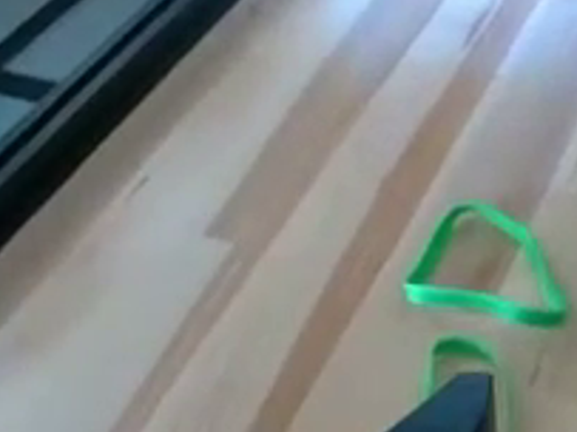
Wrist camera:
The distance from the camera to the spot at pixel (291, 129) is 15.5 inches.
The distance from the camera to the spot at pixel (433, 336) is 11.8 inches.
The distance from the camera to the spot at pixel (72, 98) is 16.2 inches.
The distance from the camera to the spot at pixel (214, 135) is 15.8 inches.
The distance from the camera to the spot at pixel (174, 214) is 14.6 inches.
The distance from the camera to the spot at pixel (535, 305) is 11.8 inches.
